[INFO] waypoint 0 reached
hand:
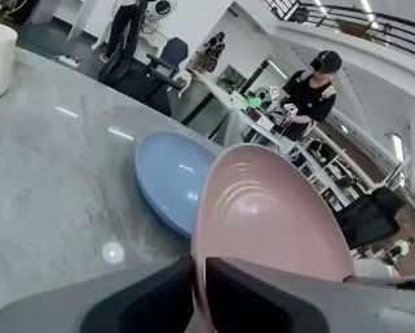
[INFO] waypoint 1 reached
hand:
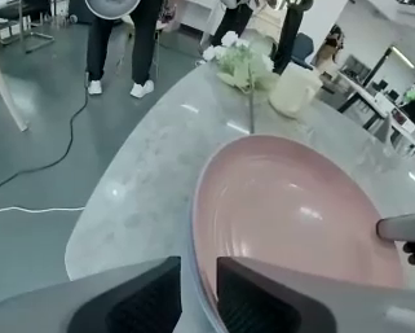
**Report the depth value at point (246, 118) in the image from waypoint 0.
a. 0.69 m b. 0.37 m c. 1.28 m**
c

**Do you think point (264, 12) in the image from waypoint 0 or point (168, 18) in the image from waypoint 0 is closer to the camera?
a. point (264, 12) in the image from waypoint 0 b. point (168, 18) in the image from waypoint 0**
b

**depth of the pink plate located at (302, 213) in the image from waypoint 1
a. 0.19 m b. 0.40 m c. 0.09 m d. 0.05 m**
a

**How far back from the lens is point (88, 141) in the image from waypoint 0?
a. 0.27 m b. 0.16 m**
a

